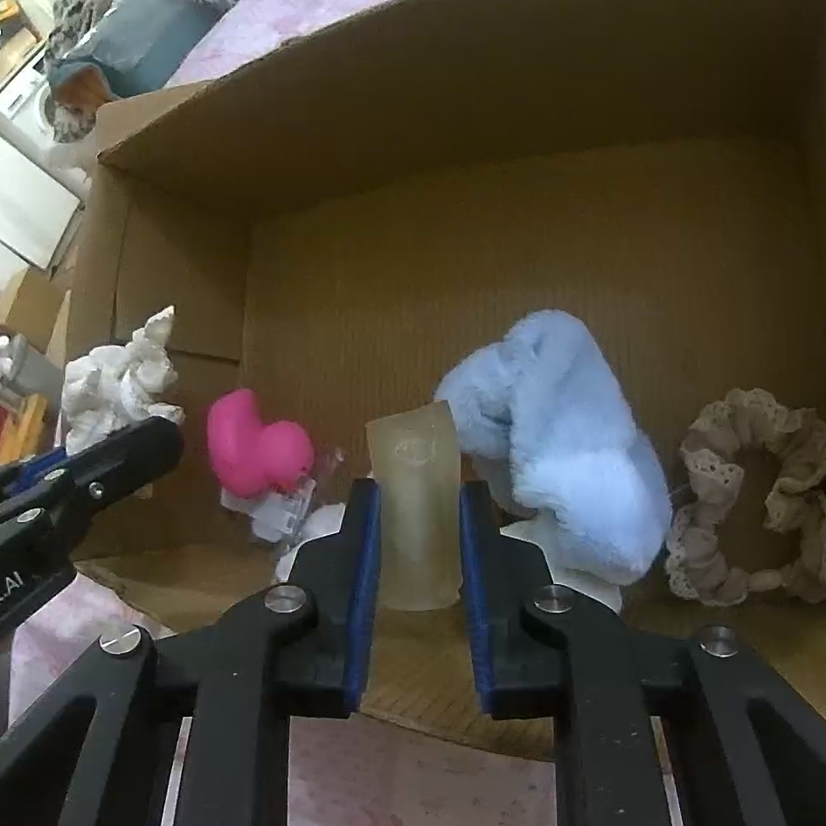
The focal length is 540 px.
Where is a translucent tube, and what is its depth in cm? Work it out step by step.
Location: (418, 509)
Opposite edges: (410, 410), (427, 611)
Size in pixels = √((427 − 410)² + (611 − 410)²) = 202 px
Physical size ≈ 5.0 cm
Distance = focal length × physical size ÷ size in pixels = 540 × 5.0 ÷ 202 = 13.4 cm
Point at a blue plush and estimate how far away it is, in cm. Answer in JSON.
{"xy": [553, 456], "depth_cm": 13.6}
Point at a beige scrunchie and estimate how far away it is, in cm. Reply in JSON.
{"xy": [754, 500], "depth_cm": 15.2}
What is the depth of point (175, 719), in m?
0.063
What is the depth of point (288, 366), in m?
0.261
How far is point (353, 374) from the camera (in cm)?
24.0
